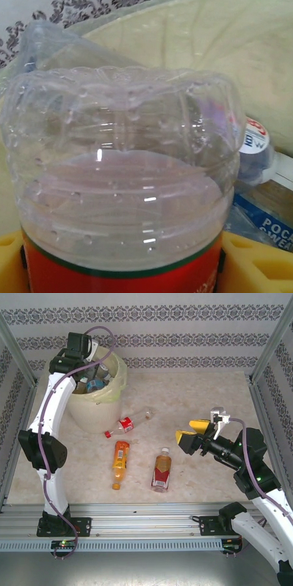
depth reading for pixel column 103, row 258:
57 millimeters.
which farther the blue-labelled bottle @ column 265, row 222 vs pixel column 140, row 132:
The blue-labelled bottle @ column 265, row 222.
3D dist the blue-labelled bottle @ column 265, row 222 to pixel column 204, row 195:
145 millimeters.
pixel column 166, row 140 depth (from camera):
75 millimeters.
